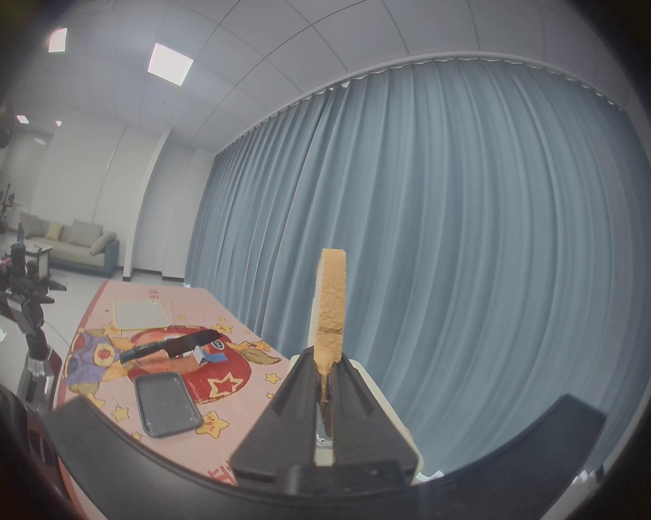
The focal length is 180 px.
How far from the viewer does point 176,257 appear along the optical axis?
9.796 feet

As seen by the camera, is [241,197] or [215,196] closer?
[241,197]

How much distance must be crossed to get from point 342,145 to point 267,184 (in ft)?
2.655

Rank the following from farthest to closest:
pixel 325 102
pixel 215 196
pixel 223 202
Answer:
pixel 215 196 → pixel 223 202 → pixel 325 102

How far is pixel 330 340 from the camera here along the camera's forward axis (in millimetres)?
81

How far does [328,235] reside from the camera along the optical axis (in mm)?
1110

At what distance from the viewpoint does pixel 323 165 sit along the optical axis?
117.9cm

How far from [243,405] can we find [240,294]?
149.5 centimetres

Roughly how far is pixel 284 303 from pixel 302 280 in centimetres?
25.4

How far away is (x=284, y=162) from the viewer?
1.483m

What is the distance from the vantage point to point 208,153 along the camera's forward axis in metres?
3.032

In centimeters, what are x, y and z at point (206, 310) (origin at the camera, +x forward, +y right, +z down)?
(67.5, -53.0, 22.7)

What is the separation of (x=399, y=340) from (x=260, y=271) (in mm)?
1148

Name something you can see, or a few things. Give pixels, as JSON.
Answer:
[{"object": "sofa", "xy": [67, 237]}]

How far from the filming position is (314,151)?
1.260m

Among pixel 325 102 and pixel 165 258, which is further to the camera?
pixel 165 258

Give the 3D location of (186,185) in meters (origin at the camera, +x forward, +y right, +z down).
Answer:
(2.875, -2.872, -1.545)

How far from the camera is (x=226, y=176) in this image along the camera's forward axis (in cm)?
241.9
